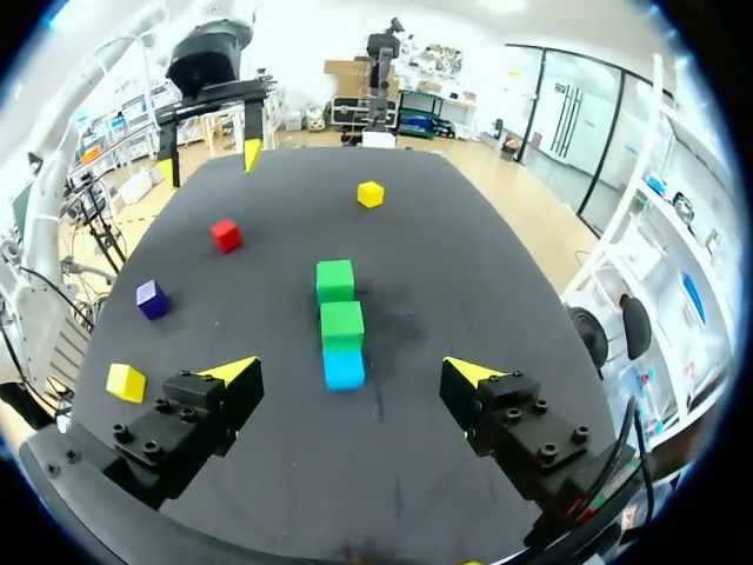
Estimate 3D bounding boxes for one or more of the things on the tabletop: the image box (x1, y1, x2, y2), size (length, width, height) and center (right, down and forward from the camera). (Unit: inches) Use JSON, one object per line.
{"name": "blue cube", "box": [324, 351, 365, 391], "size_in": [1.2, 1.0, 1.2], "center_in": [-1.0, 3.0, 7.7]}

